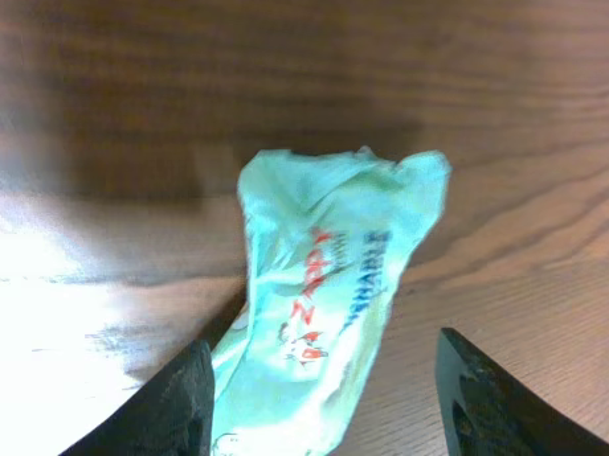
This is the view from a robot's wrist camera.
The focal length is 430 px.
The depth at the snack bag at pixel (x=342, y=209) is 5.0 inches.
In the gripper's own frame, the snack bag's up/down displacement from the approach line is 0.8 inches up.
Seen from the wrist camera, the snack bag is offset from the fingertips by 0.3 inches right.
